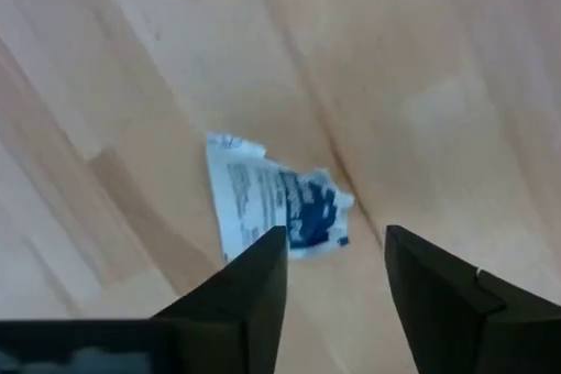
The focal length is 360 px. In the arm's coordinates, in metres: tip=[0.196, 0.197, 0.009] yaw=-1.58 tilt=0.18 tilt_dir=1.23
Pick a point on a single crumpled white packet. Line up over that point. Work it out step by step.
Single crumpled white packet: pixel (274, 206)
Spot straight below the gripper: (349, 221)
Gap right in the image ~ -0.026 m
Gap up in the image ~ 0.005 m
Image right, in the arm's axes = (cos(yaw), sin(yaw)) = (cos(-1.58), sin(-1.58)) = (-0.009, -1.000)
Image up, in the arm's axes = (-sin(yaw), cos(yaw)) = (1.000, -0.009)
Move = gap right * image right + gap up * image up = -0.026 * (-0.009, -1.000) + 0.005 * (1.000, -0.009) = (0.005, 0.026) m
Goal = tip + move = (0.196, 0.197) + (0.005, 0.026) = (0.201, 0.223) m
Distance to move = sqrt(0.005**2 + 0.026**2) = 0.026 m
Lined up to begin with (within 0.02 m)? 0.026 >= 0.02, so no
